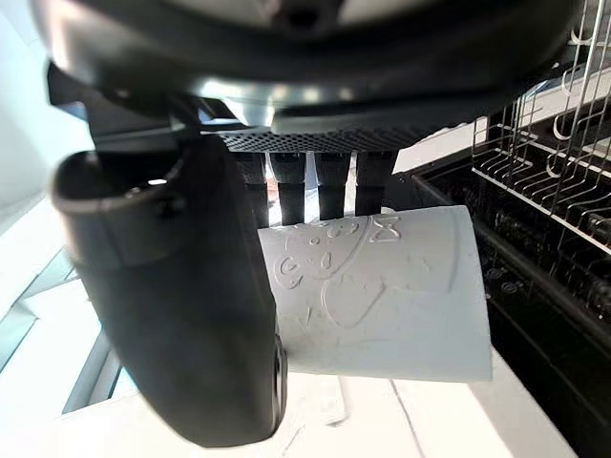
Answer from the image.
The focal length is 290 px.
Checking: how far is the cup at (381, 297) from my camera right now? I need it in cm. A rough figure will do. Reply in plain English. Depth: 10 cm.
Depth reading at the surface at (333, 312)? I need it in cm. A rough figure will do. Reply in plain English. Maybe 10 cm.
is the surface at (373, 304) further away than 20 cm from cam no
